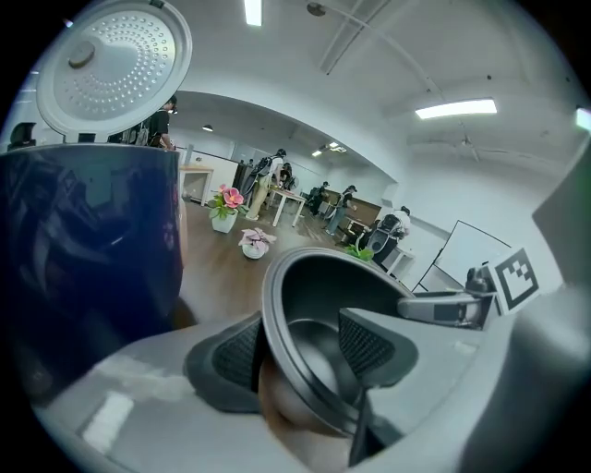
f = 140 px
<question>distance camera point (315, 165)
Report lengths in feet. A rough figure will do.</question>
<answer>From the lens, point (315, 165) is about 17 ft away.</answer>
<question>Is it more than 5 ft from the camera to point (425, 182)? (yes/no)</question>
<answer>Yes.</answer>
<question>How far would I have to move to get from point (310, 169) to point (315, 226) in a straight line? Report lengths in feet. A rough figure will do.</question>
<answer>A straight line from point (310, 169) to point (315, 226) would be 8 ft long.</answer>
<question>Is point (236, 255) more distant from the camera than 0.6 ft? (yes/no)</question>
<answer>Yes.</answer>
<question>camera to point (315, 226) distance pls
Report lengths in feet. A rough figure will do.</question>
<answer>Point (315, 226) has a depth from the camera of 14 ft.</answer>
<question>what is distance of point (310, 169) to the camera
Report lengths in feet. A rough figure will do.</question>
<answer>Point (310, 169) is at a depth of 17 ft.</answer>
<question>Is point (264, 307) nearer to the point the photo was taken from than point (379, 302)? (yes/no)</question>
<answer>Yes.</answer>
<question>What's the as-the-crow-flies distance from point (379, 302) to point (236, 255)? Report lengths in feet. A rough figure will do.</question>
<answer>Going straight from point (379, 302) to point (236, 255) covers 1 ft.</answer>
